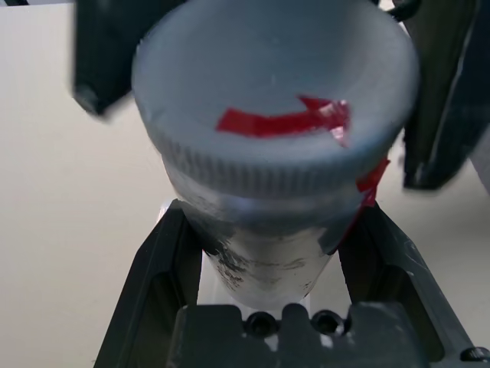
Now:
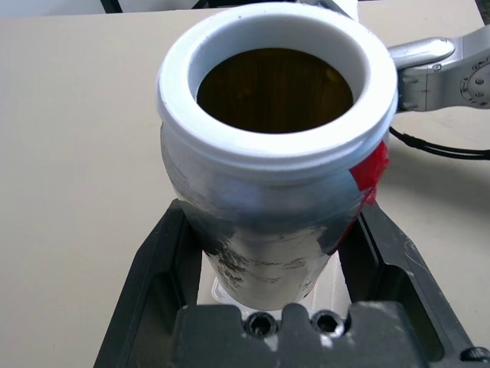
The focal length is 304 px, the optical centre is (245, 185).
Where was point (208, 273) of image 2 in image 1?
hidden
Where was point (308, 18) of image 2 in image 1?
out of view
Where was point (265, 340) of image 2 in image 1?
on the gripper
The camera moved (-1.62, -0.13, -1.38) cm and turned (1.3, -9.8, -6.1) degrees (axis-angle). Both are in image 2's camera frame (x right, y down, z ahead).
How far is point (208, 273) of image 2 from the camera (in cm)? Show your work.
Match in image 1: hidden, so can't triangulate
Depth by eye ≈ 23.4 cm
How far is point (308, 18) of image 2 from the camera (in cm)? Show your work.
Match in image 1: out of view, so can't triangulate
Depth by eye ≈ 7.2 cm
